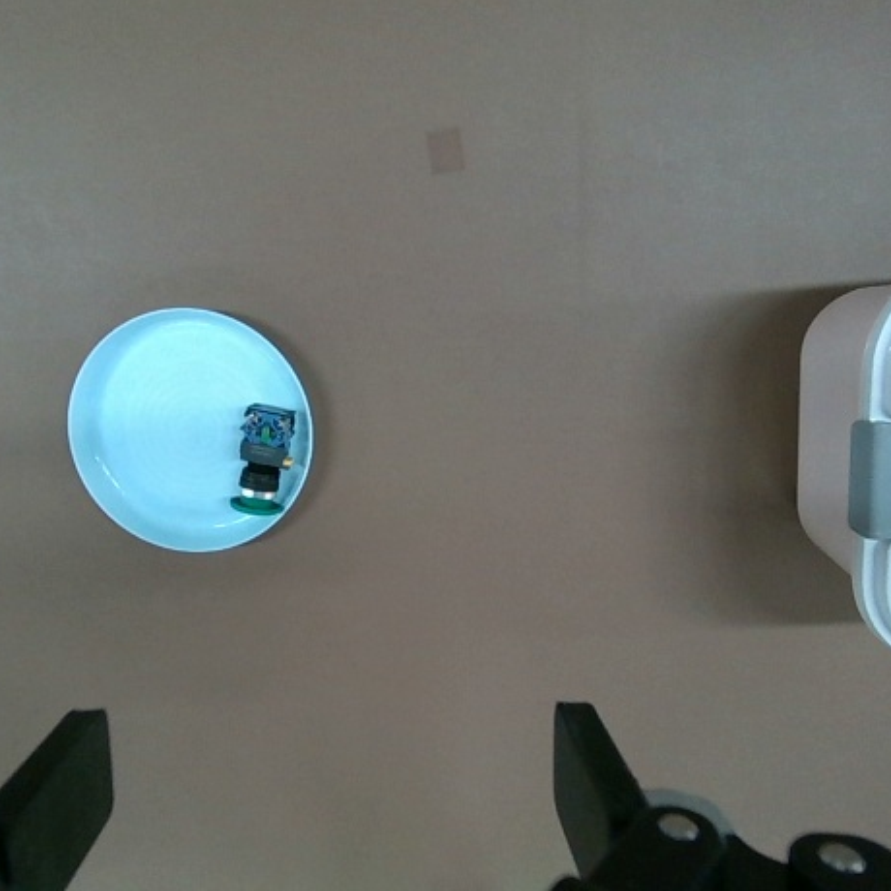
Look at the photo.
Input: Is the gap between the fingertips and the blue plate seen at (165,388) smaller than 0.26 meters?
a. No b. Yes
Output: a.
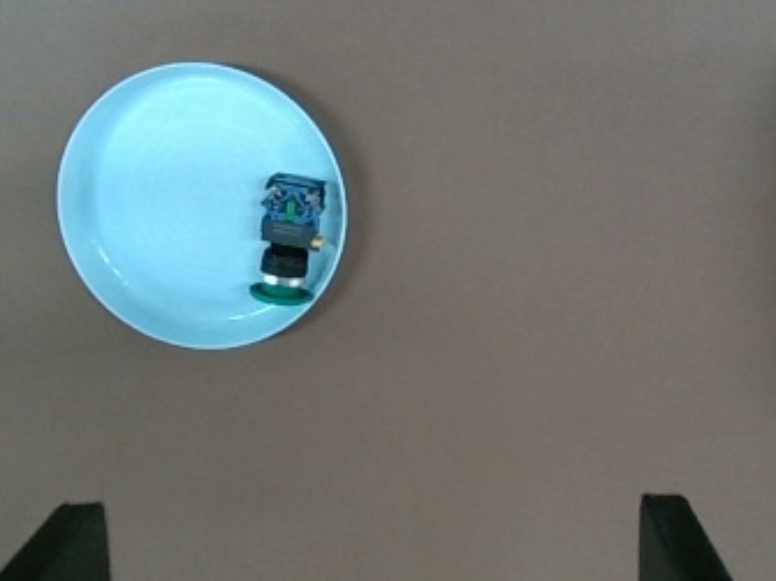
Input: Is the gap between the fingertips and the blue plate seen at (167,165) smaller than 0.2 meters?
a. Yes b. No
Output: b.
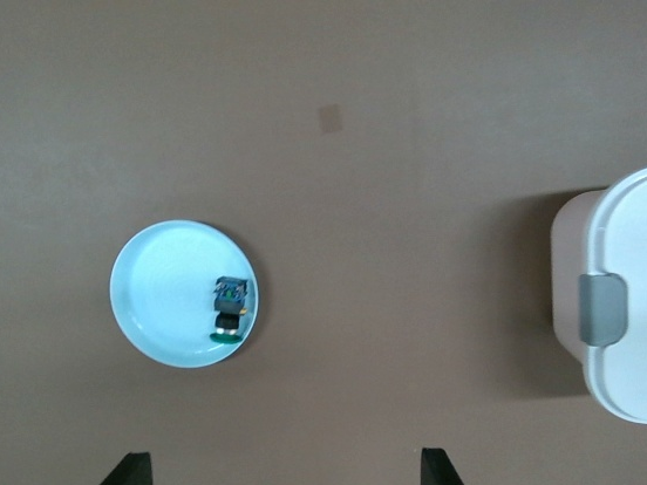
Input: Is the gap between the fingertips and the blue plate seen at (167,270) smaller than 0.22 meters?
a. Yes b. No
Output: b.
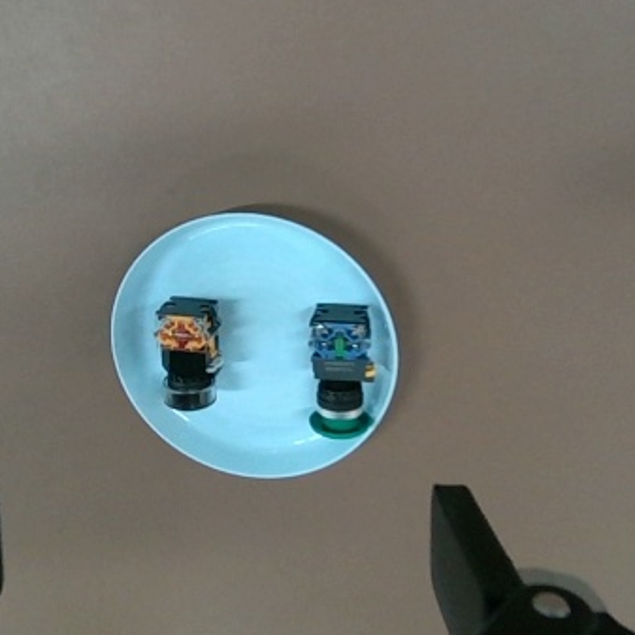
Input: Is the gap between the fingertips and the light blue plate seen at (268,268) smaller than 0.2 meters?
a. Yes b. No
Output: b.
